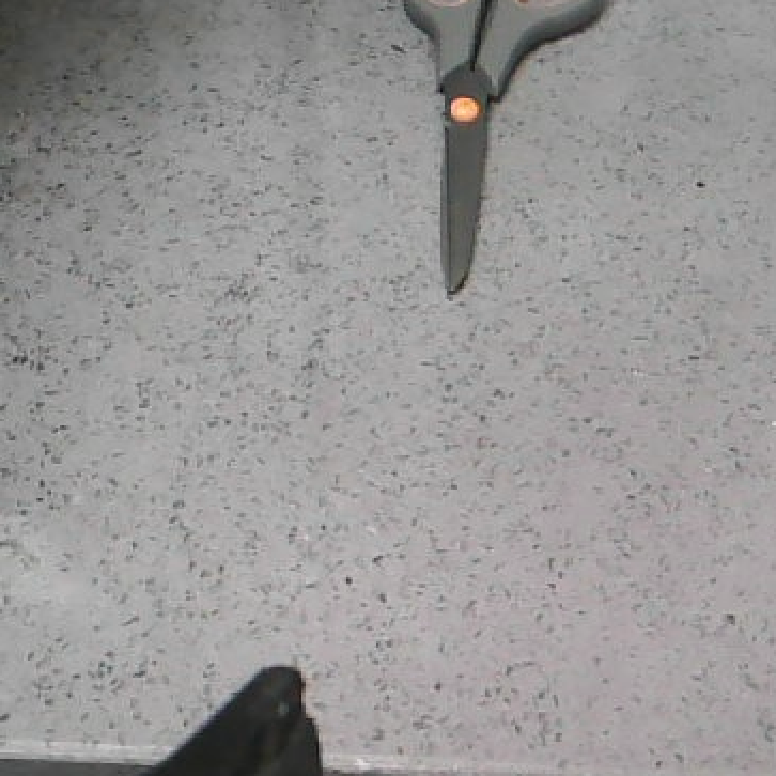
Which one, up or down in the camera frame, makes the tool point straight at the scissors at pixel 482,33?
=> Up
How far ahead of the fingertips, along the approach axis, is the scissors at pixel 482,33 (cm)? No need to be exact. Don't use digits.
=> Thirty-three centimetres
The scissors at pixel 482,33 on the left side of the tool? (Y/N)
=> Y
